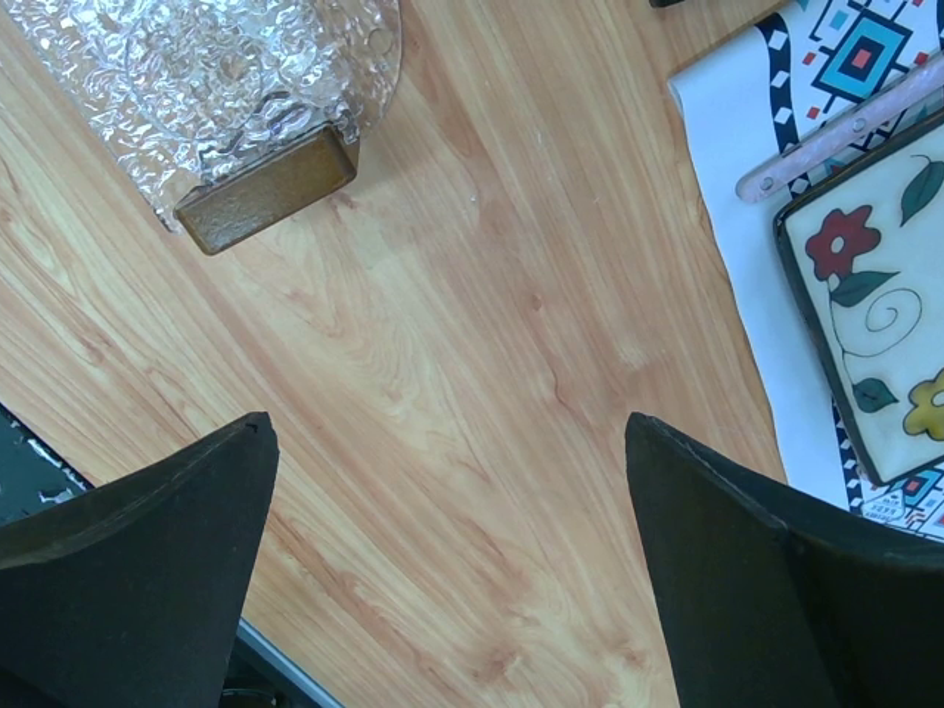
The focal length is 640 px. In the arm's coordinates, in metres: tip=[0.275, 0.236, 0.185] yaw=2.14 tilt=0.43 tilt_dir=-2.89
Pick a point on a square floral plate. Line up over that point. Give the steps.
Square floral plate: pixel (934, 242)
Where the gripper would land: (392, 227)
Error right in the picture ~ 0.274 m
Error up in the picture ~ -0.015 m
Picture right, in the arm's axes = (cos(yaw), sin(yaw)) = (cos(2.14), sin(2.14)) = (-0.539, 0.842)
Picture up, in the arm's axes = (-sin(yaw), cos(yaw)) = (-0.842, -0.539)
Move = error right * picture right + error up * picture up = 0.274 * (-0.539, 0.842) + (-0.015) * (-0.842, -0.539) = (-0.135, 0.239) m
New position = tip + move = (0.275, 0.236) + (-0.135, 0.239) = (0.140, 0.475) m
Length of the move = sqrt((-0.135)**2 + 0.239**2) = 0.274 m
Lined up to begin with (within 0.02 m)? 0.274 >= 0.02, so no
